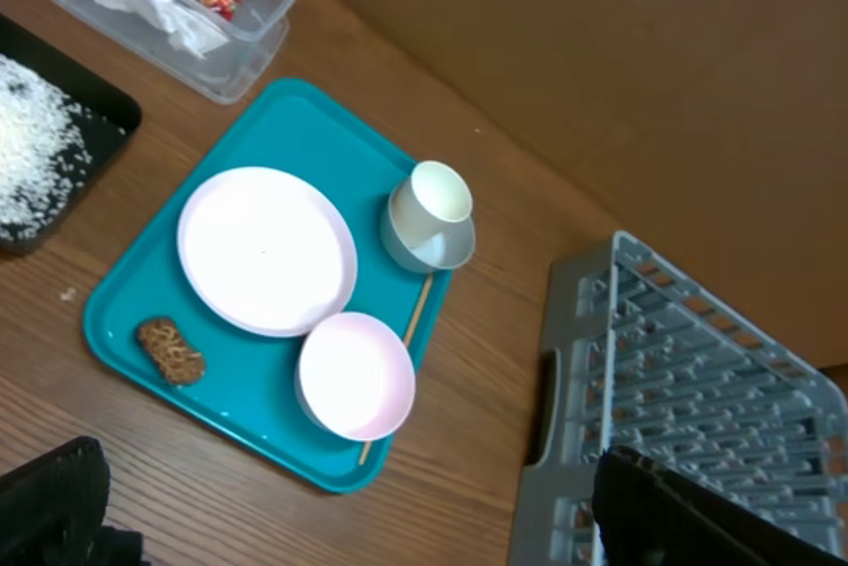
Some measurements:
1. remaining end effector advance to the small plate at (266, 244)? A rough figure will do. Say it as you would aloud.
Forty-two centimetres
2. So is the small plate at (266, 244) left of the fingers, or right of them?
Left
